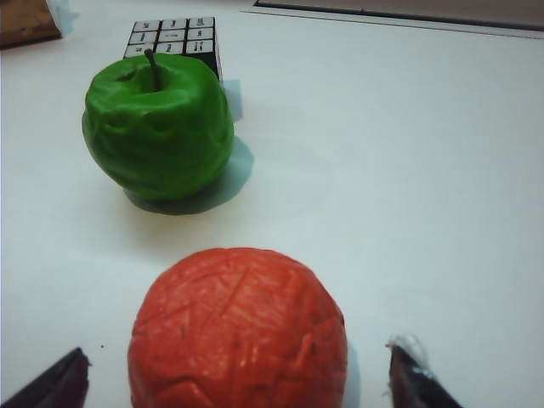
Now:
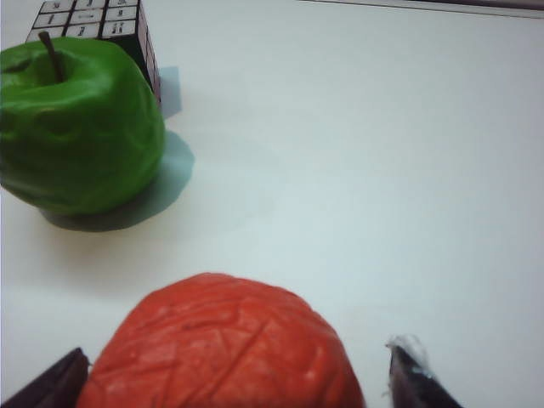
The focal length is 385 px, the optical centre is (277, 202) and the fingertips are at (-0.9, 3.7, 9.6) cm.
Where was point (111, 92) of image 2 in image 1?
[201, 100]
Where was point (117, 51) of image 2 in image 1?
[203, 66]
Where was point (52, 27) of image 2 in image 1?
[144, 44]
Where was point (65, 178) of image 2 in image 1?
[159, 167]
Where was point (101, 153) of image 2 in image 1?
[188, 149]
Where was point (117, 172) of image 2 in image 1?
[198, 165]
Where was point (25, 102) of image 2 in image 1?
[135, 105]
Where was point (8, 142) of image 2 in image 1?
[119, 135]
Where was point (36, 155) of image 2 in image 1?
[139, 147]
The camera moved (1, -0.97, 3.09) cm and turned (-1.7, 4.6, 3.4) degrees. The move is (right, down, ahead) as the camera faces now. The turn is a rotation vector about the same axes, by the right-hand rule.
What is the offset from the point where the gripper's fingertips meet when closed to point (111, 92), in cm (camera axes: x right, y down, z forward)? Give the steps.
In image 1: (201, 100)
Lens distortion: small
With the camera's turn undone = (201, 100) rotated by (1.7, -4.6, -3.4) degrees = (161, 91)
Parallax in x = 161 − 111 = 50 px
Pixels from centre = 161 − 277 = -116 px
Depth = (focal length × move right − pixels from centre × move ahead) / parallax = (385 × 1 − (-116) × 3.09) / 50 = (385 − (-358.44)) / 50 = 743.44 / 50 = 14.9 cm
Right of the camera = (x − centre x) × depth / focal length = (111 − 277) × 14.9 / 385 = -6.4 cm
Down from the camera = (y − centre y) × depth / focal length = (92 − 202) × 14.9 / 385 = -4.3 cm
From the fingertips = (right, down, depth) − fingertips = (-6.4, -4.3, 14.9) − (-0.9, 3.7, 9.6) = (-5.5, -8.0, 5.3) cm
Between the fingers? no
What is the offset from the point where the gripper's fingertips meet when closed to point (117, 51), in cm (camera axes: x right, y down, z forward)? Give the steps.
In image 1: (203, 66)
Lens distortion: small
With the camera's turn undone = (203, 66) rotated by (1.7, -4.6, -3.4) degrees = (161, 56)
Parallax in x = 161 − 117 = 44 px
Pixels from centre = 161 − 277 = -116 px
Depth = (focal length × move right − pixels from centre × move ahead) / parallax = (385 × 1 − (-116) × 3.09) / 44 = (385 − (-358.44)) / 44 = 743.44 / 44 = 16.9 cm
Right of the camera = (x − centre x) × depth / focal length = (117 − 277) × 16.9 / 385 = -7.0 cm
Down from the camera = (y − centre y) × depth / focal length = (51 − 202) × 16.9 / 385 = -6.6 cm
From the fingertips = (right, down, depth) − fingertips = (-7.0, -6.6, 16.9) − (-0.9, 3.7, 9.6) = (-6.1, -10.3, 7.3) cm
Between the fingers? no
